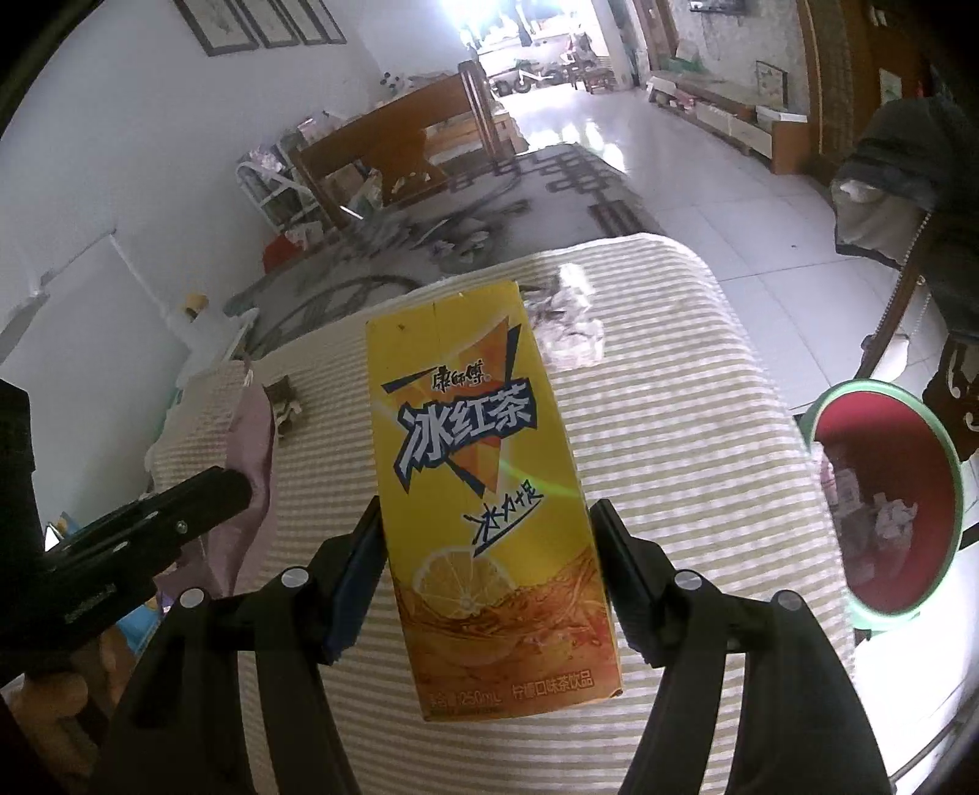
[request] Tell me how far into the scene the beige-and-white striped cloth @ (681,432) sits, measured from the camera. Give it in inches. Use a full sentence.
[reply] The depth of the beige-and-white striped cloth @ (681,432) is 8.6 inches.
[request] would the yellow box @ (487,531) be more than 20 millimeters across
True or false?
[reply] true
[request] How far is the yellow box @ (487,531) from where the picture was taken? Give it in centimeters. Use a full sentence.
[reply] The distance from the camera to the yellow box @ (487,531) is 9.4 centimeters.
